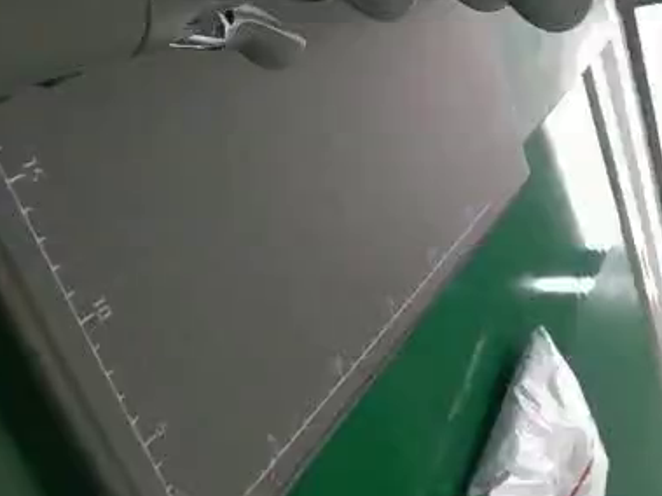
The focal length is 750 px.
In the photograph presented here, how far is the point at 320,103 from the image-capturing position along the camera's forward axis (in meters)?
0.353

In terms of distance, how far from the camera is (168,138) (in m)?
0.290

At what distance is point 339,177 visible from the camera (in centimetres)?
36.3

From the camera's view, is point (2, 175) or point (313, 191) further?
point (313, 191)

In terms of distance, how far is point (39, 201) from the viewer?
0.820ft

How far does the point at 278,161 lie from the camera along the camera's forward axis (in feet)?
1.094

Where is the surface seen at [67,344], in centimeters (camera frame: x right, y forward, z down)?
(-8.5, 25.7, 3.1)

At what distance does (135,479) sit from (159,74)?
0.148 meters

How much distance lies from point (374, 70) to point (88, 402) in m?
0.214

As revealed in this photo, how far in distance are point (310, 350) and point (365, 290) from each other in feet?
0.157

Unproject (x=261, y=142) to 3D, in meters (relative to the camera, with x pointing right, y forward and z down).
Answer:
(-0.029, 0.325, -0.046)

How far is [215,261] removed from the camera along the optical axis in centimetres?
30.7

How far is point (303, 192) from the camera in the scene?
13.57 inches

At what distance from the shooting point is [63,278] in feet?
0.840

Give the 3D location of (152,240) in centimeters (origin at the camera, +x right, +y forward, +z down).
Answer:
(-6.5, 28.4, -0.3)

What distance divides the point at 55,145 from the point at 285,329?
0.419 ft

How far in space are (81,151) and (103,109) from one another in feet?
0.059

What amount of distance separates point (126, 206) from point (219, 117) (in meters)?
0.058

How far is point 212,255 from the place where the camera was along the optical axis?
30.5 centimetres

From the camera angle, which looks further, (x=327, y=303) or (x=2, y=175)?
(x=327, y=303)
